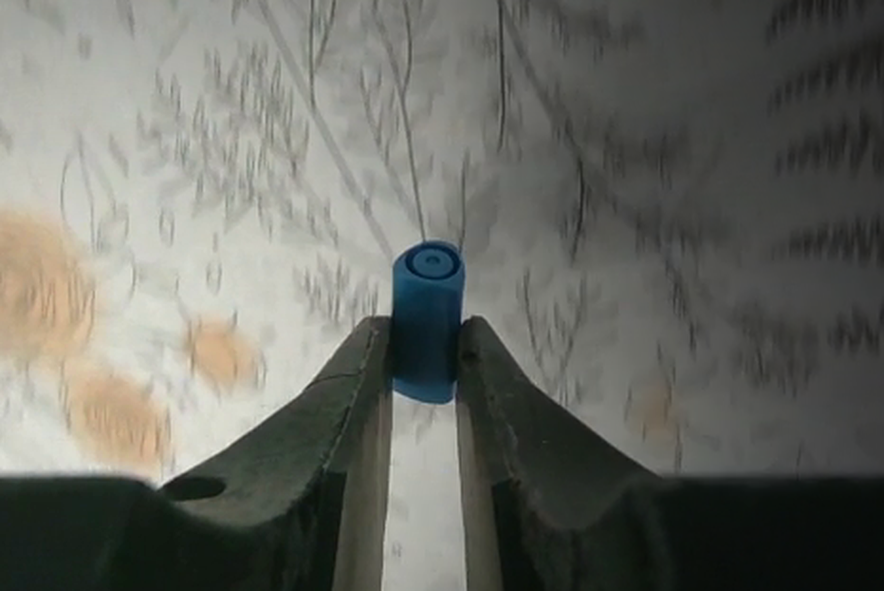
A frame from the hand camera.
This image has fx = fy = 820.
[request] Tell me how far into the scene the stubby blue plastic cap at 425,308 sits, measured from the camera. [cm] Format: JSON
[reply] {"value_cm": 13.6}
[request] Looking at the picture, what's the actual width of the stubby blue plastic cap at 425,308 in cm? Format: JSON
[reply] {"value_cm": 1.2}
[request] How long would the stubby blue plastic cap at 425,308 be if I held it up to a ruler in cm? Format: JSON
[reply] {"value_cm": 2.8}
